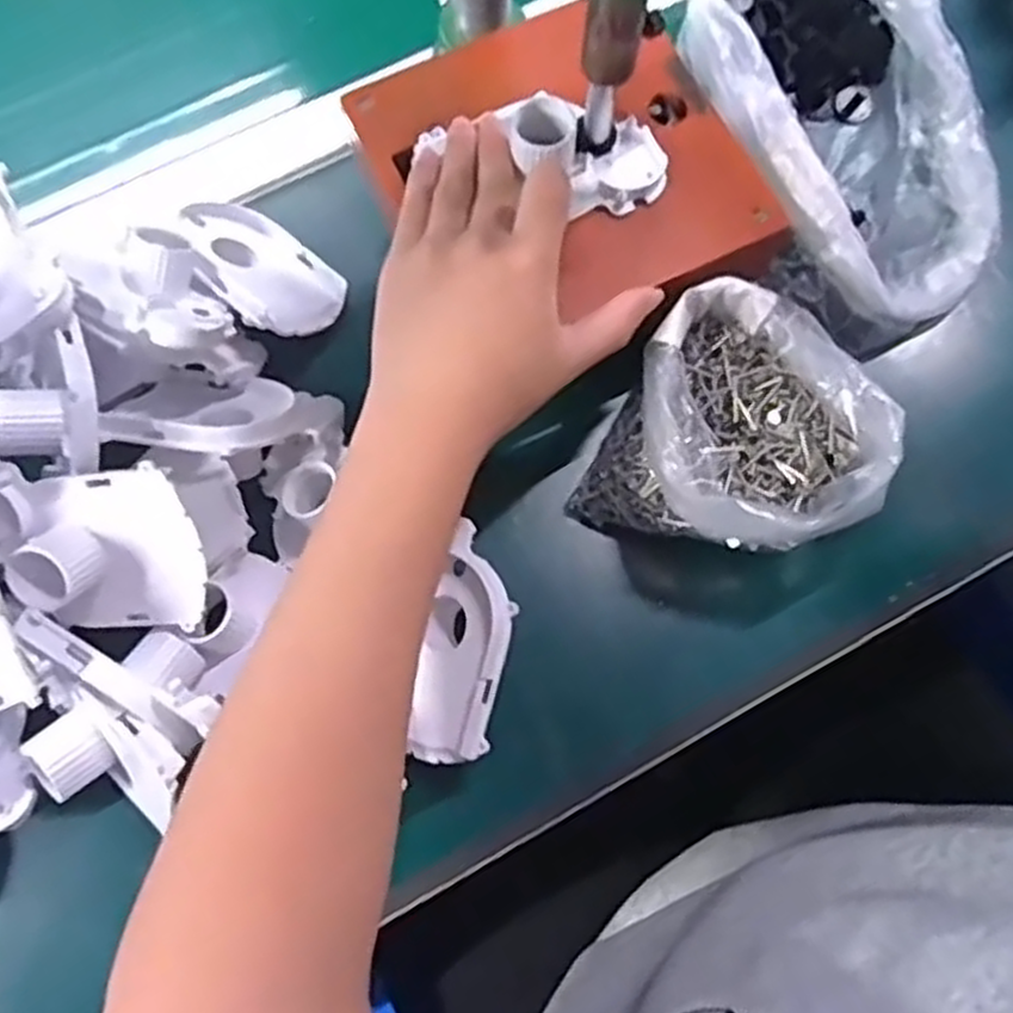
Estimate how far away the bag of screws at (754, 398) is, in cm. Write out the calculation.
Endpoints: (731, 278), (601, 532)
True size ≈ 12.8 cm
Size in pixels = sqrt((731 - 601)^2 + (532 - 278)^2) = 285 px
Focal length ≈ 870 px
Distance from the camera = focal length * true size / size in pixels = 870 * 12.8 / 285 = 39.1 cm
